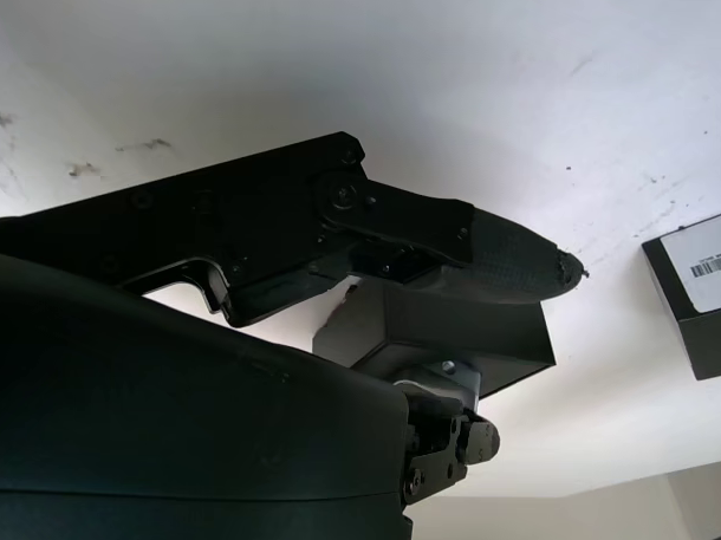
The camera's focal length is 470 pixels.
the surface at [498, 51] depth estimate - 12.5 centimetres
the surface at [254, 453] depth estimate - 6.4 centimetres
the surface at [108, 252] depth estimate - 7.2 centimetres
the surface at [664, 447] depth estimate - 54.9 centimetres
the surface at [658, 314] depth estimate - 25.9 centimetres
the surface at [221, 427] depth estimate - 6.1 centimetres
